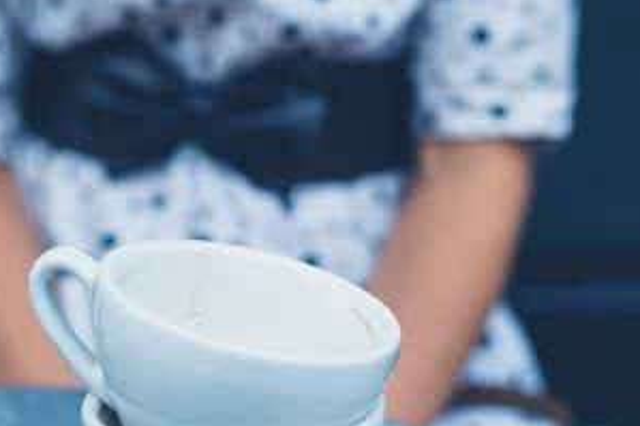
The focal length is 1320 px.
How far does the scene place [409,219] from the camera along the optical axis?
1.24 metres

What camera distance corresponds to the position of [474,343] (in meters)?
1.18

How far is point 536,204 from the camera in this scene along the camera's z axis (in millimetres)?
1750

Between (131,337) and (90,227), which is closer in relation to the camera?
(131,337)

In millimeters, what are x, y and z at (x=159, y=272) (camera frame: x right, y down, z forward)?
(-74, 28, 607)

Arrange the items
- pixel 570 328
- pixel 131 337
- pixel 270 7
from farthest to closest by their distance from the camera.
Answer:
pixel 570 328 → pixel 270 7 → pixel 131 337

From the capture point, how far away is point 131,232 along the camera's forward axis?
4.17 ft

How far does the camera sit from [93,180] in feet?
4.22

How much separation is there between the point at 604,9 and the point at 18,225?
0.84 m

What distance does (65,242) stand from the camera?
1263 mm

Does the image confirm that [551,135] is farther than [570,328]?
No

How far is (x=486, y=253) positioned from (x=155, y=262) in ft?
2.06

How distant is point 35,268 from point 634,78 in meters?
1.26

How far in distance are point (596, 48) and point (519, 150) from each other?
18.4 inches

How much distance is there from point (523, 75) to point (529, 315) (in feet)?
1.77

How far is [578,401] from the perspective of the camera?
1.80 meters

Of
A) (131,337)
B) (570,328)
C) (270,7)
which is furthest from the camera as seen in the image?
(570,328)

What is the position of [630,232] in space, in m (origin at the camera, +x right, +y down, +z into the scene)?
(0.41, 0.03, 1.77)

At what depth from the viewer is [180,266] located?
61 centimetres

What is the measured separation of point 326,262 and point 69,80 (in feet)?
1.03

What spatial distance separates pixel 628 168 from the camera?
5.75 feet

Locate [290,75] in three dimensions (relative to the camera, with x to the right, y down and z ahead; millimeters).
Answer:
(-29, -130, 1260)

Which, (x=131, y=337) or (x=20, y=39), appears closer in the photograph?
(x=131, y=337)
